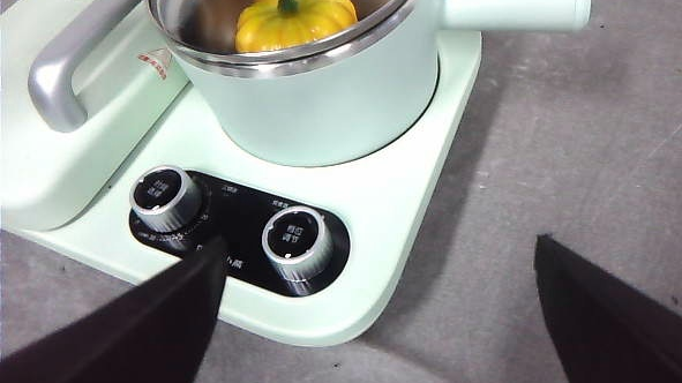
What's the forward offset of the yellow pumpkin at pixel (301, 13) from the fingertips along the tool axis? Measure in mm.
approximately 212 mm
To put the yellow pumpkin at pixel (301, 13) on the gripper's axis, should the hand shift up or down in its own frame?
up
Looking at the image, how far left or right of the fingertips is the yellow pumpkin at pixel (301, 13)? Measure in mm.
left: 46 mm
